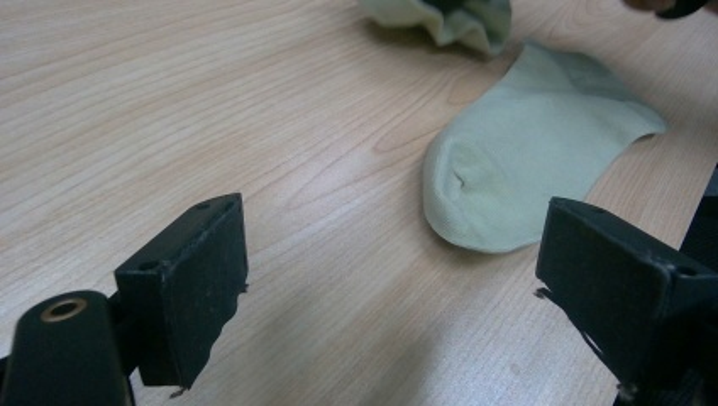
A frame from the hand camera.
Q: Which is the closer of the two, the spot at (x=617, y=347) or the spot at (x=427, y=117)? Reply in plain English.
A: The spot at (x=617, y=347) is closest.
Q: How distant is the flat sock at (x=534, y=159) from the spot at (x=557, y=171)? I need it in inches. Reply in plain English.
A: Around 0.5 inches.
Q: Say the depth of the flat sock at (x=534, y=159). I need it in inches. Reply in plain English.
A: I'd say 6.9 inches.
Q: What's the depth of the spot at (x=160, y=339) in this frame? I need it in inches. Reply in plain English.
A: 2.5 inches from the camera.
Q: Estimate the distance between the camera and the spot at (x=493, y=322). I need it in inches. Reply in plain English.
A: Maybe 5.1 inches.
Q: Is the spot at (x=557, y=171) nearer than 10 inches to the camera or not? (Y/N)
A: Y
Q: Say the depth of the spot at (x=237, y=92). I need it in inches. Reply in plain English.
A: The depth is 6.7 inches.
